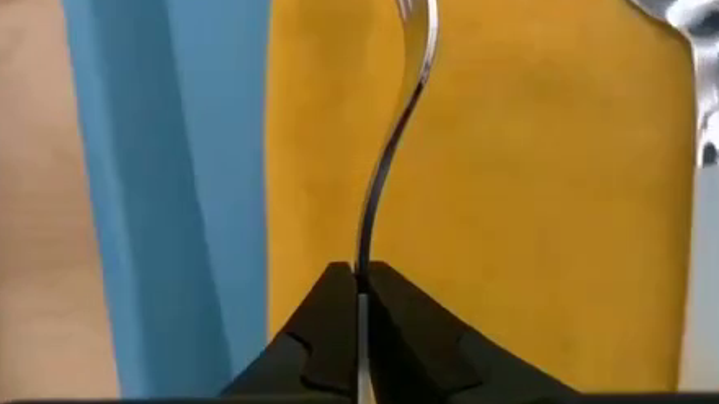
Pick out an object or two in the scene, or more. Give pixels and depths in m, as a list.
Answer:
- spoon [692,35]: 0.116 m
- fork [412,97]: 0.112 m
- orange napkin [512,133]: 0.124 m

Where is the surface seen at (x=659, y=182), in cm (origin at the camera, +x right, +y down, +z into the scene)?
(6.3, -0.4, 11.8)

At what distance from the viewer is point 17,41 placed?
6.38 inches

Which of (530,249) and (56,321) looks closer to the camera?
(530,249)

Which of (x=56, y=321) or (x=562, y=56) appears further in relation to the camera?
(x=56, y=321)

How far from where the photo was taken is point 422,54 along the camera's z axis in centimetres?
10.9

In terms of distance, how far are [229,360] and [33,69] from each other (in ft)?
0.369

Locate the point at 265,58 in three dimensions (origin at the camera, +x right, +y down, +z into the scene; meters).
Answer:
(-0.025, -0.039, 0.140)

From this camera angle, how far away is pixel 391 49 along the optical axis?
0.429 ft

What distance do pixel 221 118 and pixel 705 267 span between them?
0.117 meters

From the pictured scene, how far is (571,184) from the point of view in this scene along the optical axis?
4.79 inches

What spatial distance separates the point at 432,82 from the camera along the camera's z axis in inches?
5.01

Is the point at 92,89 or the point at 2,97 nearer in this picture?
the point at 92,89

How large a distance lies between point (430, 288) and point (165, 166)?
77 millimetres

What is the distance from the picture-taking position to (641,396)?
0.125 ft

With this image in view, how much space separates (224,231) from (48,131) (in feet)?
0.230

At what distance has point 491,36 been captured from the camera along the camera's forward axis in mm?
125

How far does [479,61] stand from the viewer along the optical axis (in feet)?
0.410
